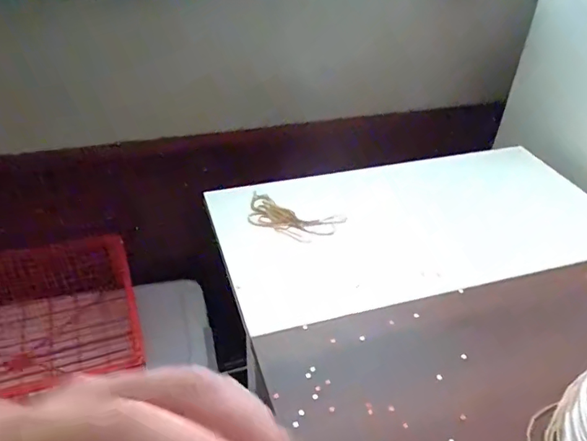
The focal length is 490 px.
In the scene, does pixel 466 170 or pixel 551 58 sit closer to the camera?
pixel 466 170

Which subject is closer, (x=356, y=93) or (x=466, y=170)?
(x=466, y=170)

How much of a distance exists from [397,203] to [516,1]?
50.5 centimetres

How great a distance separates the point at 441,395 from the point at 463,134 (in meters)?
0.69

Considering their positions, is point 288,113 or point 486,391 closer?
point 486,391

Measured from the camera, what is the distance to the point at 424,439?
444 millimetres

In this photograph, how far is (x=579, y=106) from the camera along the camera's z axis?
1.16m

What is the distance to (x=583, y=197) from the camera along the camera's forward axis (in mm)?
916

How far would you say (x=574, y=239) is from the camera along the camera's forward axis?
93.6 centimetres

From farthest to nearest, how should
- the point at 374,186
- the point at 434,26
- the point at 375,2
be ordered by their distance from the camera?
the point at 434,26 → the point at 375,2 → the point at 374,186

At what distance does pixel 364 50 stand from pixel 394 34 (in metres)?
0.07

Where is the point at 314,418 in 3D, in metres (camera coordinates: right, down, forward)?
(0.020, 0.183, 0.456)

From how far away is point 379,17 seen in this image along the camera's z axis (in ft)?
3.28

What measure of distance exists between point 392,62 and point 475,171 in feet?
1.26

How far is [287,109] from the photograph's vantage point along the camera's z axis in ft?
3.79

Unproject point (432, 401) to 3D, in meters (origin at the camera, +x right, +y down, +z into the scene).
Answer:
(0.135, 0.175, 0.477)

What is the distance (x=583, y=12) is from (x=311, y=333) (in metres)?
0.93

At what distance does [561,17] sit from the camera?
1001 mm

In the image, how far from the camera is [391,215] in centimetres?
89.3

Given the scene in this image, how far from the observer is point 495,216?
93.5cm

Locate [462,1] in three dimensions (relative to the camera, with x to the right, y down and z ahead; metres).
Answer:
(0.345, -0.448, 1.007)

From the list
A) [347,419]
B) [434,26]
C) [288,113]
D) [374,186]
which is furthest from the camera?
[288,113]

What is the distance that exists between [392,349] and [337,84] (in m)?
0.78
